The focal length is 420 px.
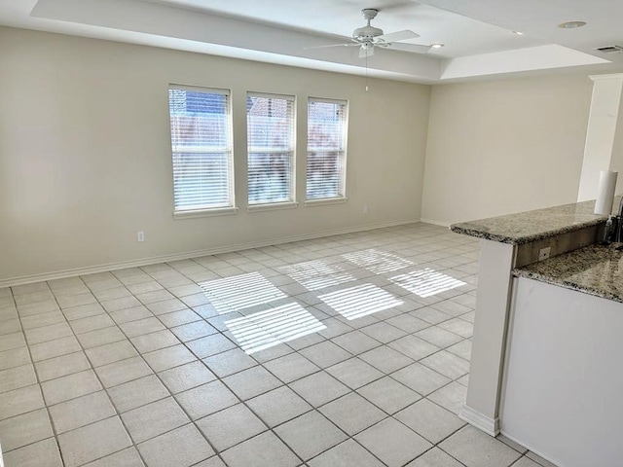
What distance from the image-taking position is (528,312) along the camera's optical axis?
2023 mm

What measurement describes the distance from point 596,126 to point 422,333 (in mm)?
3929

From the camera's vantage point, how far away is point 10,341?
3.06 metres

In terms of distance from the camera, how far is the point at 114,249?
4660 millimetres

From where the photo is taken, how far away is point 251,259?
5223mm

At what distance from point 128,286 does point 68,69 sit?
2207 millimetres

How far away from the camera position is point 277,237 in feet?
19.6

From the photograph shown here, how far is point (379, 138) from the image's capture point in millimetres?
6824

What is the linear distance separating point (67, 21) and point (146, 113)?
1.19 metres

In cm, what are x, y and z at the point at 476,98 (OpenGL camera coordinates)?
(262, 214, -665)

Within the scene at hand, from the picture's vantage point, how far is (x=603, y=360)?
180cm

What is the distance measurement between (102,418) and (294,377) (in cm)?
111

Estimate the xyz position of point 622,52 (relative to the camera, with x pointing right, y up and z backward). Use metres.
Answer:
(2.94, 1.72, -3.96)

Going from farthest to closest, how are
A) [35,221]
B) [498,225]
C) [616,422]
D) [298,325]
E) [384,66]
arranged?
[384,66]
[35,221]
[298,325]
[498,225]
[616,422]

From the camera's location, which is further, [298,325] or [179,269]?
[179,269]

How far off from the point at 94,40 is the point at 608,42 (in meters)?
4.79

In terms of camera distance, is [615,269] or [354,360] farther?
[354,360]

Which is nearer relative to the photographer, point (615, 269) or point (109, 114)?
point (615, 269)

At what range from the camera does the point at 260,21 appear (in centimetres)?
442

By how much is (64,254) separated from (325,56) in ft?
12.2

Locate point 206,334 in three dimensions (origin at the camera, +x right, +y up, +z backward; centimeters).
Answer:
(-81, -78, -325)

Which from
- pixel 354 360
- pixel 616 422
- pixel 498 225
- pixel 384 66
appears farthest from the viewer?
pixel 384 66

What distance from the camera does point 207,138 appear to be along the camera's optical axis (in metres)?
5.13
